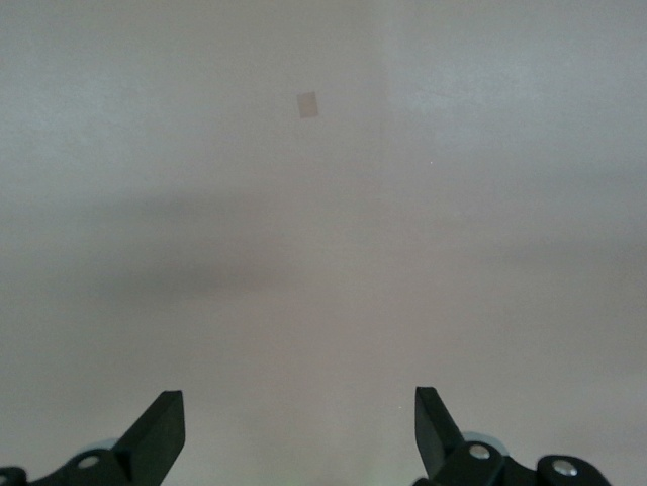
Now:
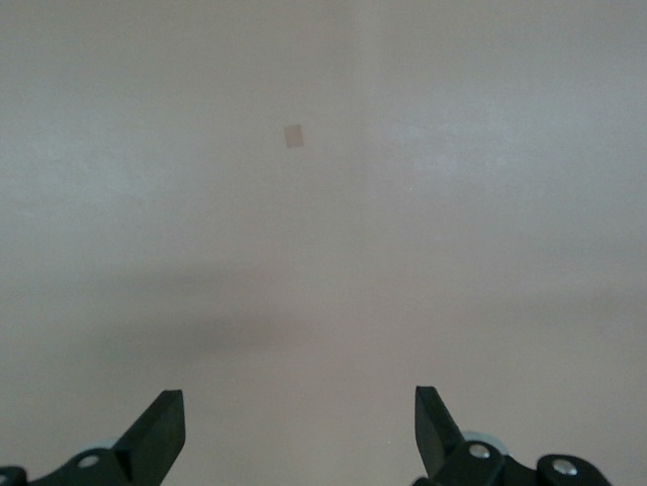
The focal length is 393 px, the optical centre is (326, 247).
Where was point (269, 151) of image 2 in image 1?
[281, 122]
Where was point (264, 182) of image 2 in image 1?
[276, 156]
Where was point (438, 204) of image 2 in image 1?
[458, 178]
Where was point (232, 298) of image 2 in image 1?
[245, 274]
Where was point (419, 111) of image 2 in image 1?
[443, 78]
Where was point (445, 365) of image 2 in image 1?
[456, 337]
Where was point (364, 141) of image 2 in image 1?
[383, 111]
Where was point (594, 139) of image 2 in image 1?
[629, 109]
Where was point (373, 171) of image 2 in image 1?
[392, 144]
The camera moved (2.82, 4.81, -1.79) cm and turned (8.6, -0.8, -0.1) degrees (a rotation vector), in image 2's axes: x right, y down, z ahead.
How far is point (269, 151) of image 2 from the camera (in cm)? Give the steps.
Same point in image 1: (281, 122)
Lens distortion: small
With the camera's turn undone = (281, 122) rotated by (-8.6, 0.8, 0.1) degrees = (288, 185)
Parallax in y = 185 - 151 = 34 px
Pixels from centre = 185 - 247 = -62 px
Depth = (focal length * move down - pixels from centre * move ahead) / parallax = (393 * 4.81 - (-62) * (-1.79)) / 34 = (1890.33 - 110.98) / 34 = 1779.35 / 34 = 52.3 cm
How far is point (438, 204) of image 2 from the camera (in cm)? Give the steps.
Same point in image 1: (458, 178)
Lens distortion: small
With the camera's turn undone = (458, 178) rotated by (-8.6, 0.8, 0.1) degrees = (462, 238)
Parallax in y = 238 - 204 = 34 px
Pixels from centre = 238 - 247 = -9 px
Depth = (focal length * move down - pixels from centre * move ahead) / parallax = (393 * 4.81 - (-9) * (-1.79)) / 34 = (1890.33 - 16.11) / 34 = 1874.22 / 34 = 55.1 cm
